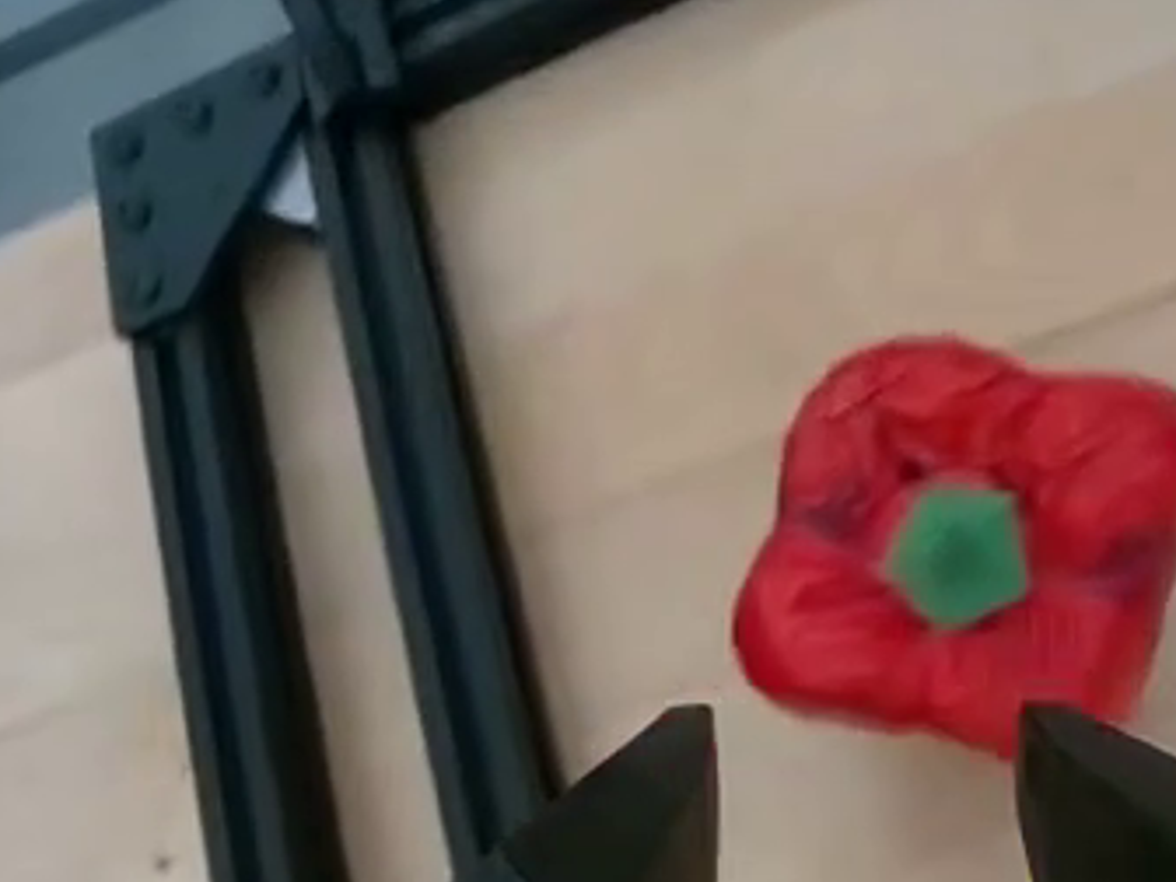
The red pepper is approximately 6 cm in width.
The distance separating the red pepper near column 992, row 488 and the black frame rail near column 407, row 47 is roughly 20 cm.
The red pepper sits 16 cm from the camera.
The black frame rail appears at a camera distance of 27 cm.
